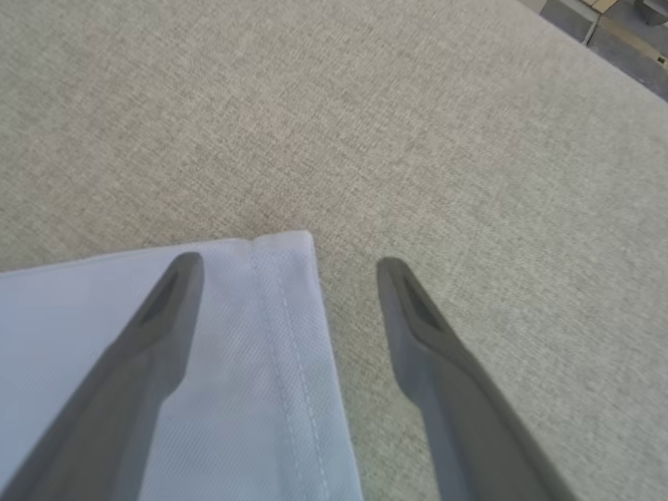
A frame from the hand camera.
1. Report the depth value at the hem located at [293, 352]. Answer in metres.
~0.134 metres.
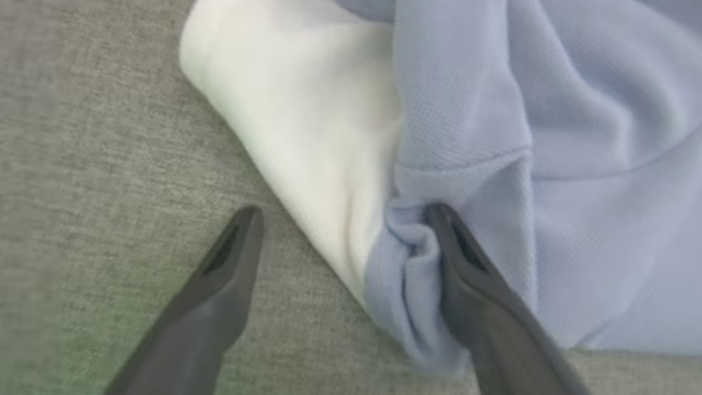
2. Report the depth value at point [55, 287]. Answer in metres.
~0.084 metres.
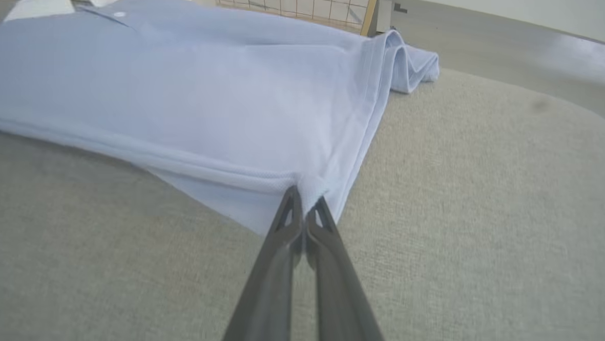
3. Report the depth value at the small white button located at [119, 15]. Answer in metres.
~0.261 metres.
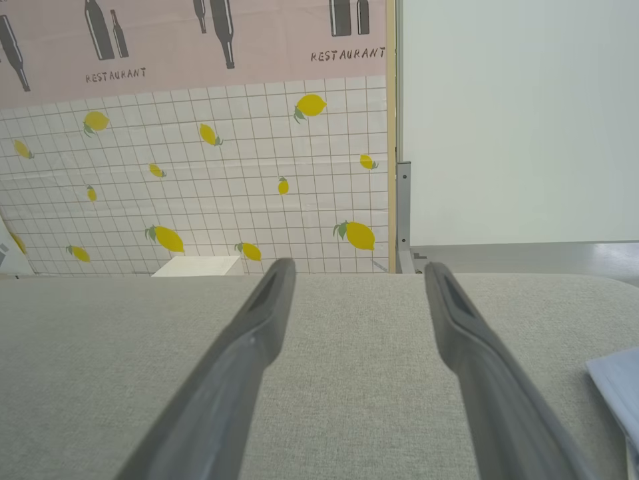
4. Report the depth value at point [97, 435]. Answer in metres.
~0.256 metres.
